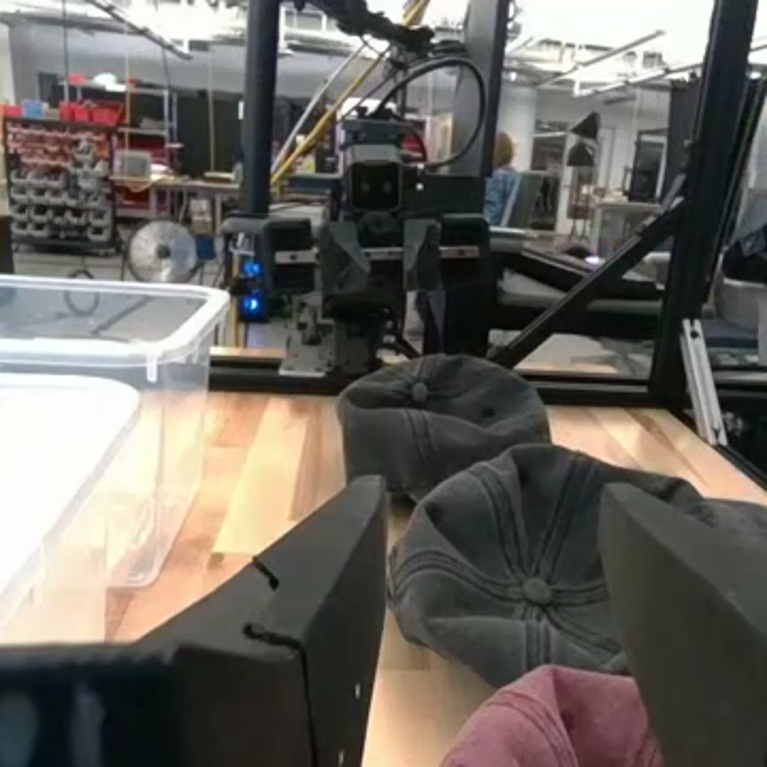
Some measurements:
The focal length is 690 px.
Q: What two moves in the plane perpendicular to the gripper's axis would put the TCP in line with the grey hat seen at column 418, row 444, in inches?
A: 1.1 left, 5.9 down
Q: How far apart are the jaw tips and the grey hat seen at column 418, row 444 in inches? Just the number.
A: 15.2
